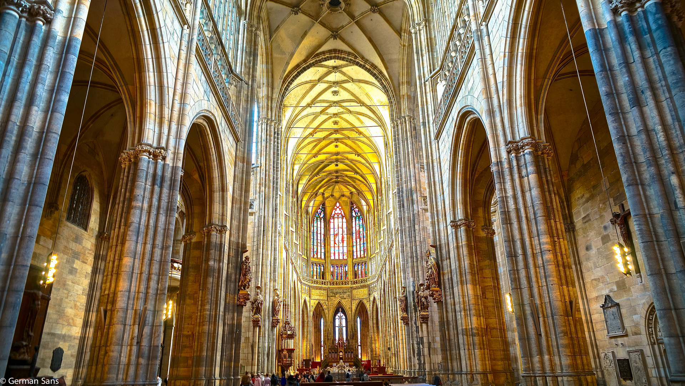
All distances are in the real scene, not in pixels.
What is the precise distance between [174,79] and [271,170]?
50.4 feet

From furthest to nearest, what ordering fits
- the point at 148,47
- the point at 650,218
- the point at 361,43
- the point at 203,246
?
the point at 361,43 > the point at 203,246 > the point at 148,47 > the point at 650,218

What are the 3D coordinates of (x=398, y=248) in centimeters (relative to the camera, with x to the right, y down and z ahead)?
(373, 374, 2983)

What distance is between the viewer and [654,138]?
5.63 meters

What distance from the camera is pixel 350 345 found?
4709 cm

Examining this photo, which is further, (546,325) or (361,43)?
(361,43)

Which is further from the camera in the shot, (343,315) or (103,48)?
(343,315)

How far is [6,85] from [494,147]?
913cm

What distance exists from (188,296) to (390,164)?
20.8 meters

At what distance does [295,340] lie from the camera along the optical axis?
39531 mm

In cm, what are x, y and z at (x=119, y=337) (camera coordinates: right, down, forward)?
(-414, 268, 826)

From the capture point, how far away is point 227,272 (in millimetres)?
14680

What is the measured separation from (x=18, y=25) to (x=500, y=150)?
9.00 meters

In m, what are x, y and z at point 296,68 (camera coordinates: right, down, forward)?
(-2.92, -7.83, 28.06)

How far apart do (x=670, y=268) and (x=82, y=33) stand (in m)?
8.42

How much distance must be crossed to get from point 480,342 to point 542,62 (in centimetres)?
790

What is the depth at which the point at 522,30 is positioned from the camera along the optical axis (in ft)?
32.3

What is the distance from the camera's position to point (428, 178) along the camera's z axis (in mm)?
17375

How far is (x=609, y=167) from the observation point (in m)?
13.0

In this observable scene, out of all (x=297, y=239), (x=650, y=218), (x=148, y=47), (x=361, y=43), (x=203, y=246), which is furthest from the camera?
(x=297, y=239)

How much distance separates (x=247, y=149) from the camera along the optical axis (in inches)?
677

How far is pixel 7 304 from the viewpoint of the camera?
5055 millimetres

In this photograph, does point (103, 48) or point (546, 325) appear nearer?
point (546, 325)
